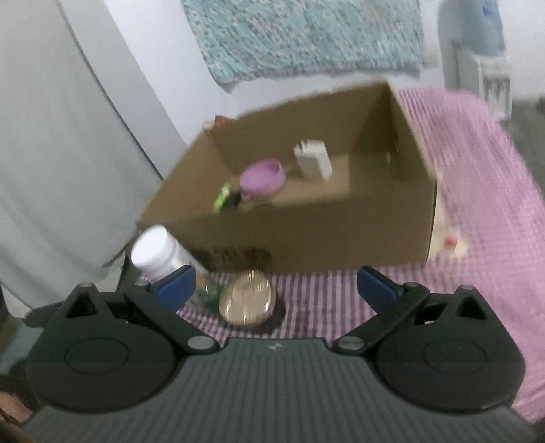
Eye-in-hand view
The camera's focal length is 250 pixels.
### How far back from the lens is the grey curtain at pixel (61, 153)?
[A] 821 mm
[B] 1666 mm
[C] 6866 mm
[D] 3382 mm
A

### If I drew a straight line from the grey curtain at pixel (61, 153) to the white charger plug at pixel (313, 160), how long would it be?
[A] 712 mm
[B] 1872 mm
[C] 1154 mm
C

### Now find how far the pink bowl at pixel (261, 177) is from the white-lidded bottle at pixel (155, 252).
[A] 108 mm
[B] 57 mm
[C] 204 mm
C

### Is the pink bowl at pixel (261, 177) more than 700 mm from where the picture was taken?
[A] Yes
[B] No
B

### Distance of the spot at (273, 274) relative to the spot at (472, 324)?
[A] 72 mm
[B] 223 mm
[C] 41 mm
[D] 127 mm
B

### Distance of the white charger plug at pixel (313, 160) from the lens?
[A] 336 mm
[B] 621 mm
A

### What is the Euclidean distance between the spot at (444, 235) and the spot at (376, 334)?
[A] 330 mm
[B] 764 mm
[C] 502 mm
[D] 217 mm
D

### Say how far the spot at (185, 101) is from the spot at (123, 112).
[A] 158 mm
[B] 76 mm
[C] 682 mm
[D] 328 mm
D

